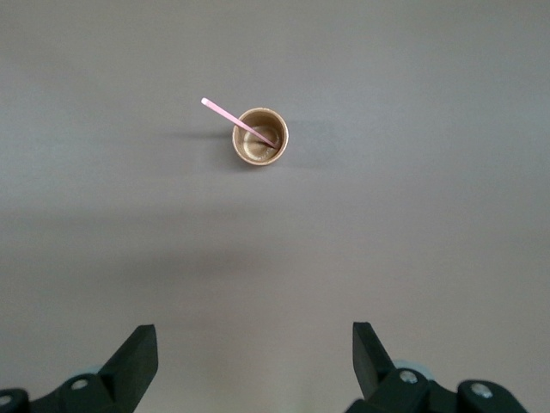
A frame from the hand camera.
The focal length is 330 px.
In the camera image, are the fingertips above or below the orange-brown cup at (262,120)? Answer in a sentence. In the camera image, the fingertips are below the orange-brown cup at (262,120).
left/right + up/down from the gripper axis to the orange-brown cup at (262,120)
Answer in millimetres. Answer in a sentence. To center the orange-brown cup at (262,120) on the tool axis, the gripper moves 9 mm left and 155 mm up.
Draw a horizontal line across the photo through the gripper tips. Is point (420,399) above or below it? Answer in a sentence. Point (420,399) appears below the gripper tips in the photo.
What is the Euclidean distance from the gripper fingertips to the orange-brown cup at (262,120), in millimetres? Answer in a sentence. The orange-brown cup at (262,120) is located 412 mm from the end effector's fingertips.
